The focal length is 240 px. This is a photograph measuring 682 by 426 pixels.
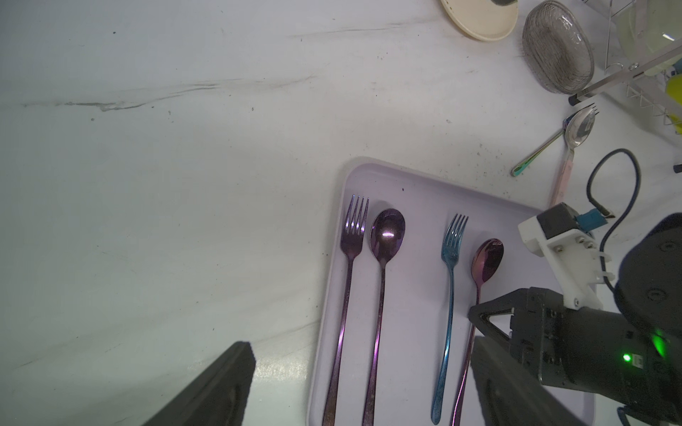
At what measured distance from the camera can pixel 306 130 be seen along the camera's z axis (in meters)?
0.257

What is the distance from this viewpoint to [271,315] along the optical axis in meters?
0.224

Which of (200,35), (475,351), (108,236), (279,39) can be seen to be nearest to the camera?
(475,351)

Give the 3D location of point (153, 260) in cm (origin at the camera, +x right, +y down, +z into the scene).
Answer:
(-16.3, 3.8, 20.2)

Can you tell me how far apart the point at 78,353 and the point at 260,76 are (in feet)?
0.882

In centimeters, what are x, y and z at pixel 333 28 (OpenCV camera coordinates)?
(-1.5, -20.4, 28.3)

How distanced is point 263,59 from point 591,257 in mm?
357

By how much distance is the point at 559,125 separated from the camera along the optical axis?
1.277 ft

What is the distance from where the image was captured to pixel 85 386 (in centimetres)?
18.0

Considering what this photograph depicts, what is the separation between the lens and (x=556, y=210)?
22.4 cm

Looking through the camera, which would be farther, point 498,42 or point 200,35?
point 498,42

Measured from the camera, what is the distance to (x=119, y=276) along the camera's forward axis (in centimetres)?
19.4

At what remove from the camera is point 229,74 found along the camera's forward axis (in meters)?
0.241

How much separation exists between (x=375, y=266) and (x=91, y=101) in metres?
0.293

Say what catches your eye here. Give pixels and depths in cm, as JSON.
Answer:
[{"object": "dark purple spoon", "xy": [487, 260], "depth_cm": 28.0}, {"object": "purple fork", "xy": [352, 240], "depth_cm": 24.7}, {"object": "blue fork", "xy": [451, 258], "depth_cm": 28.2}]

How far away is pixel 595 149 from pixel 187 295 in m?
0.627

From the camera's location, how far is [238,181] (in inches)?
9.07

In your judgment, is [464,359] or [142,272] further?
[464,359]
